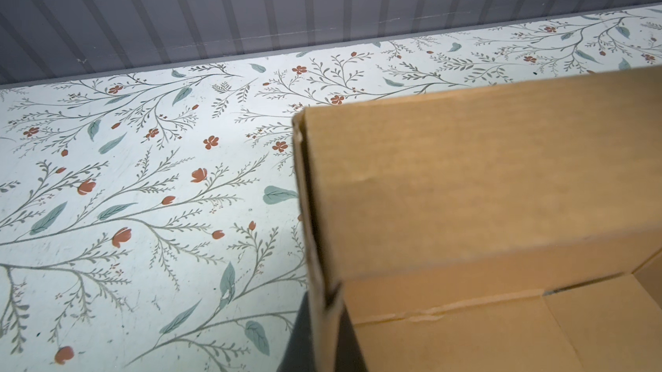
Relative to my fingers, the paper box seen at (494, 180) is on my right.
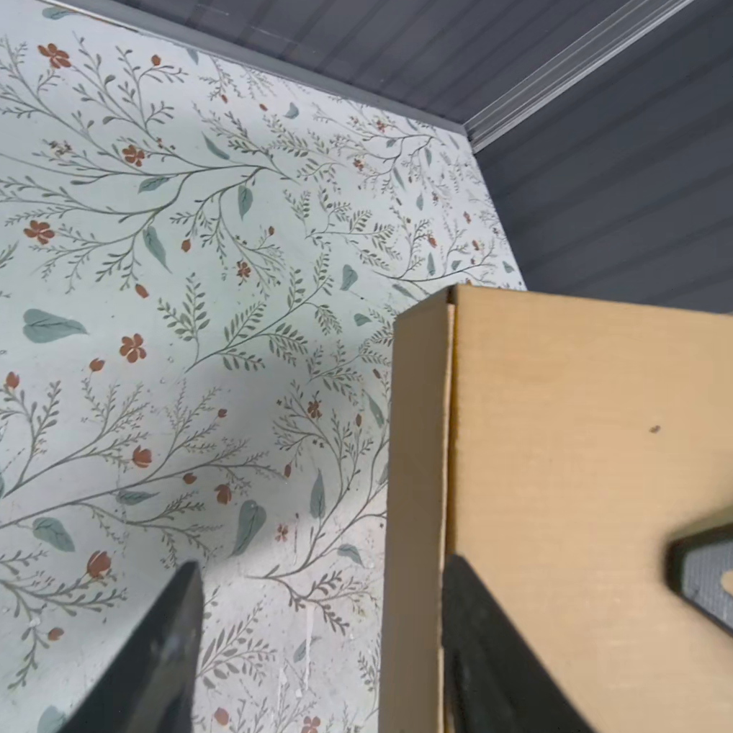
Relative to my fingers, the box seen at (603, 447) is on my right.
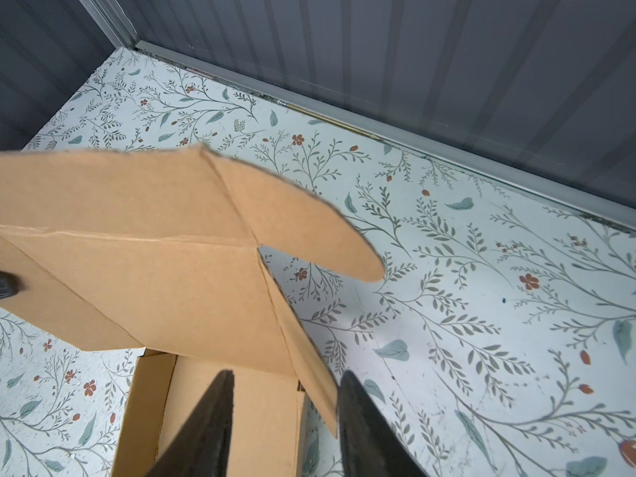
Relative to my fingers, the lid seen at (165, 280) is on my left.
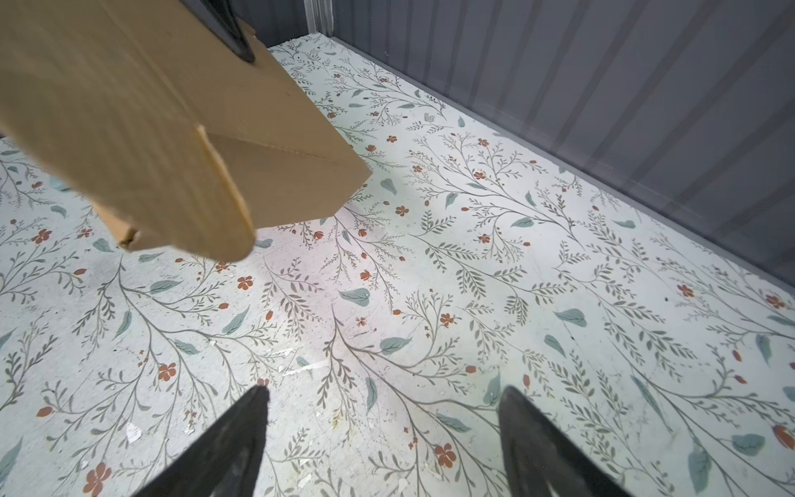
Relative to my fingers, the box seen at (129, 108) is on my left.
